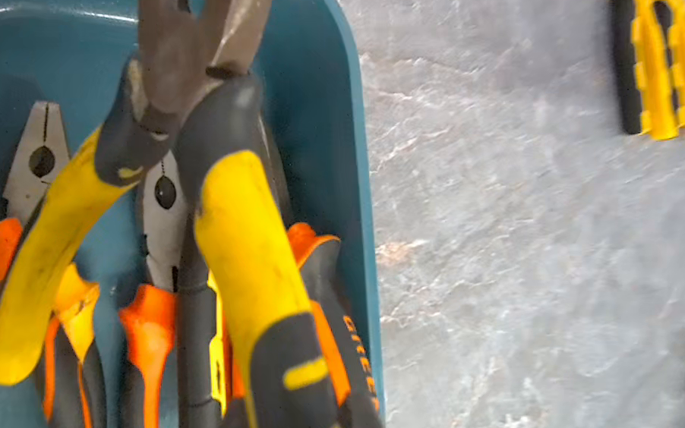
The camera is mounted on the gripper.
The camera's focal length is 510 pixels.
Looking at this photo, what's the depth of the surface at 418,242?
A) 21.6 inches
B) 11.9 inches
B
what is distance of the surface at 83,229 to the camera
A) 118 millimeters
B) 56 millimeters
A
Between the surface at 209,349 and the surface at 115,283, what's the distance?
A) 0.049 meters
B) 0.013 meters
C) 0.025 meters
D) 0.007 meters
A
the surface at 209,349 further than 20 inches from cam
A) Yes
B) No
B
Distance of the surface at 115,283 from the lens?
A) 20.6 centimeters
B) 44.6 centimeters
A
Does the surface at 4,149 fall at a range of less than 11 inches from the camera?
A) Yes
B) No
A
